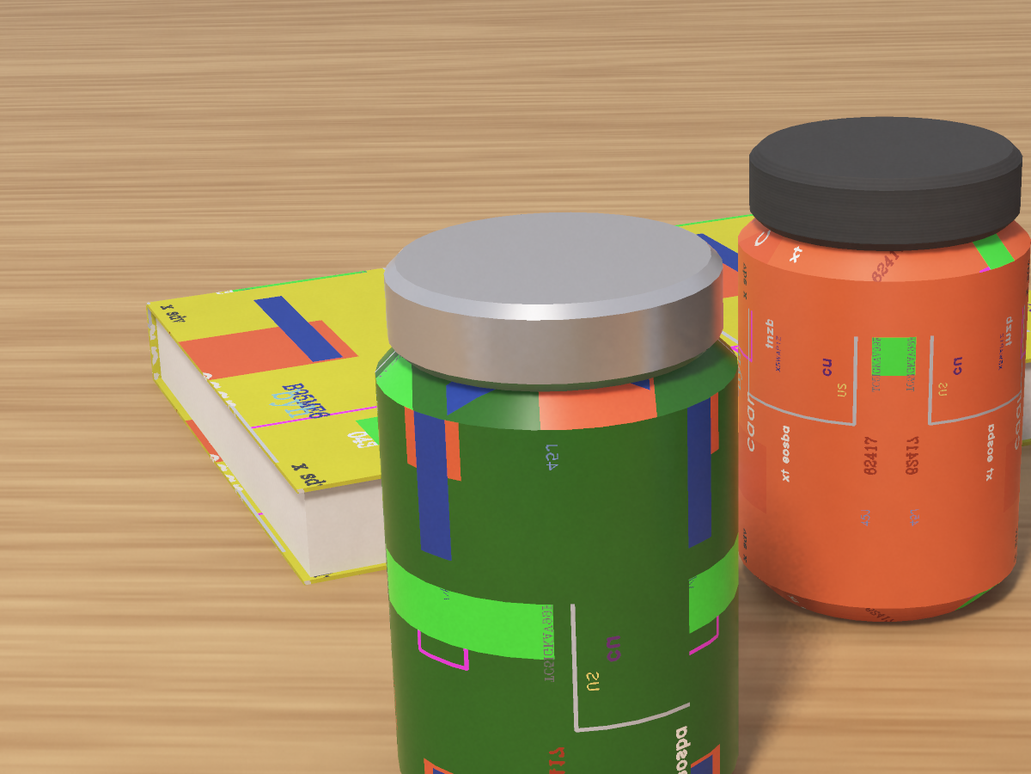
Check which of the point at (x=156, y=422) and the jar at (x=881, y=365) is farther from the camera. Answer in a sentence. Between the point at (x=156, y=422) and the jar at (x=881, y=365), the more distant from the lens is the point at (x=156, y=422).
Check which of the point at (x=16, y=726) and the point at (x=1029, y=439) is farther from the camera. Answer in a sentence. Between the point at (x=16, y=726) and the point at (x=1029, y=439), the more distant from the lens is the point at (x=1029, y=439).
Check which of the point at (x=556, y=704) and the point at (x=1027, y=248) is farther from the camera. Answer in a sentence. Between the point at (x=556, y=704) and the point at (x=1027, y=248), the more distant from the lens is the point at (x=1027, y=248).
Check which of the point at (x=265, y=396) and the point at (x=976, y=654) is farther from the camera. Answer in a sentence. Between the point at (x=265, y=396) and the point at (x=976, y=654), the more distant from the lens is the point at (x=265, y=396).
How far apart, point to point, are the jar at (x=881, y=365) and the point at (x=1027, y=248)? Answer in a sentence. Taking depth into account, the jar at (x=881, y=365) and the point at (x=1027, y=248) are 4.2cm apart.
